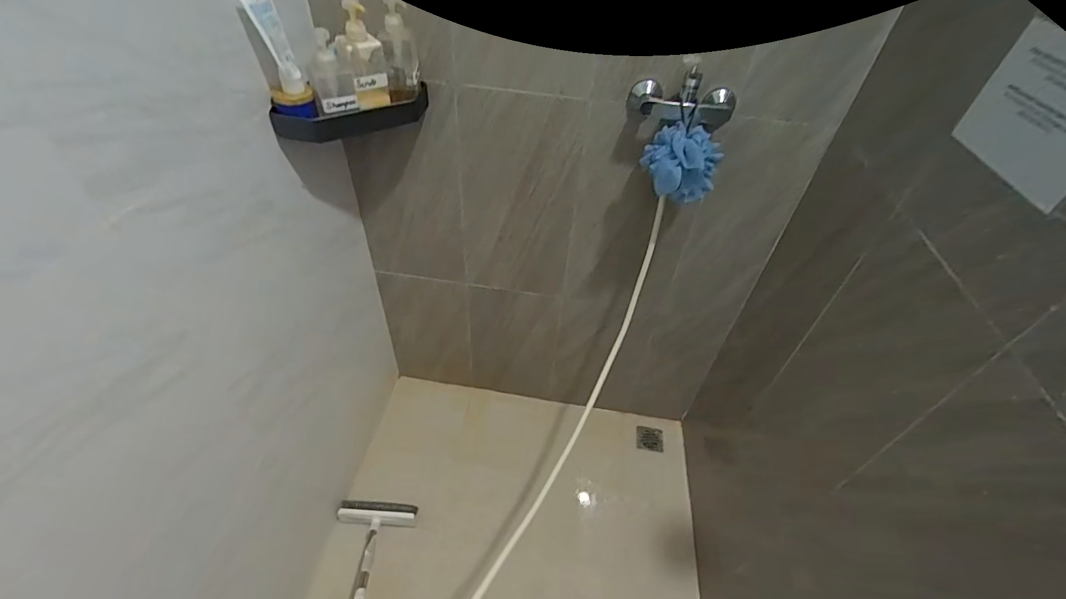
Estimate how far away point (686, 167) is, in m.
0.873
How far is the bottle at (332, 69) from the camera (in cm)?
83.2
